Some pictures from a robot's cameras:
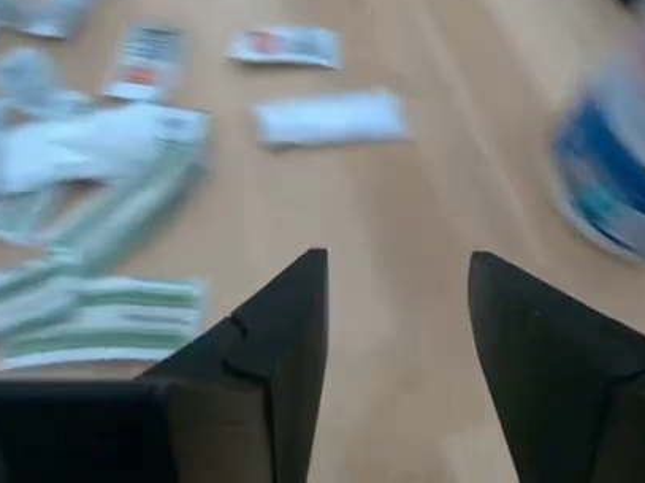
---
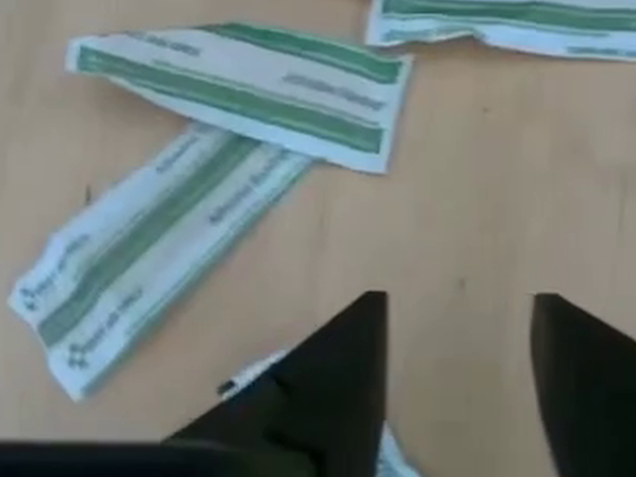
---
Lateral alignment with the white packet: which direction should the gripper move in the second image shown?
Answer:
right
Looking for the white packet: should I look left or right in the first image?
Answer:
left
